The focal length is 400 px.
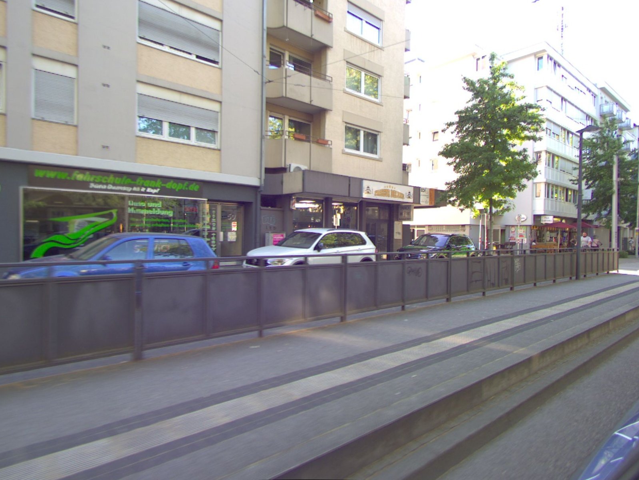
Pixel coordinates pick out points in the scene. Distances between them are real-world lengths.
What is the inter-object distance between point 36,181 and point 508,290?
12.3m

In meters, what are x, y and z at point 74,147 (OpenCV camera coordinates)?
(-6.98, -2.53, 11.07)

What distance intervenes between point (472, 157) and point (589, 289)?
36.5 feet

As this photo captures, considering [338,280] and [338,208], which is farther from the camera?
[338,208]

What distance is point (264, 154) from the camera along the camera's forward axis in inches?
610

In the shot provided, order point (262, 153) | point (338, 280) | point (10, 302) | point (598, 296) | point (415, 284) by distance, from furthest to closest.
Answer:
point (262, 153) > point (598, 296) > point (415, 284) > point (338, 280) > point (10, 302)

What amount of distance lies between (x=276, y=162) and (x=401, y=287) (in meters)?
10.3

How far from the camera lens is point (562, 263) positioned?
11.7 meters

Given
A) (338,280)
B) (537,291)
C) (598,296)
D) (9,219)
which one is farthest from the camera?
(9,219)

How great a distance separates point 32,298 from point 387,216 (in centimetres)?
1903

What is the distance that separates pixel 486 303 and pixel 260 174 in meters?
10.0

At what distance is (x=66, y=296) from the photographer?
3.38 metres

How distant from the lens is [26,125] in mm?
10239

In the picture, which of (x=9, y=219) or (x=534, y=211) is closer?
(x=9, y=219)

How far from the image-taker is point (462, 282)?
313 inches

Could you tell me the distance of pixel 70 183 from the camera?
36.3 feet

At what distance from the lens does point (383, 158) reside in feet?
65.6

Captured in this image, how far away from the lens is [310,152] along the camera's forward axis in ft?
54.0

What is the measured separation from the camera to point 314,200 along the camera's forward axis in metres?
19.3

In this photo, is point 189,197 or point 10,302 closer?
point 10,302

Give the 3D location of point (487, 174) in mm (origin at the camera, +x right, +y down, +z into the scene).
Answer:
(7837, -2941, 18717)

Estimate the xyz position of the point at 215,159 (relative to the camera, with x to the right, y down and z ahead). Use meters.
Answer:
(-3.73, -2.74, 14.00)

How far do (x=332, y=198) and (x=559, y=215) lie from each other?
3139cm
